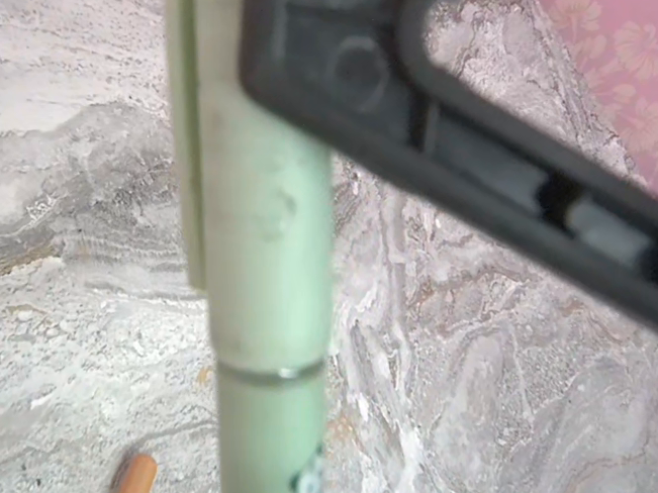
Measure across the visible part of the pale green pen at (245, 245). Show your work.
Physical span ~ 1.5 cm
Endpoints: (185, 246), (331, 245)
Span in pixels = sqrt((331 - 185)**2 + (246 - 245)**2) = 146 px
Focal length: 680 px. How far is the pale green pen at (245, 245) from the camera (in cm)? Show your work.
Depth = focal length * physical span / span in pixels = 680 * 1.5 / 146 = 7.0 cm
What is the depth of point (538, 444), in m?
0.387
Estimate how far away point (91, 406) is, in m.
0.250
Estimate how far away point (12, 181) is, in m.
0.261
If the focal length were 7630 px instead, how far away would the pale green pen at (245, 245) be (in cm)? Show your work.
Depth = focal length * physical span / span in pixels = 7630 * 1.5 / 146 = 78.4 cm
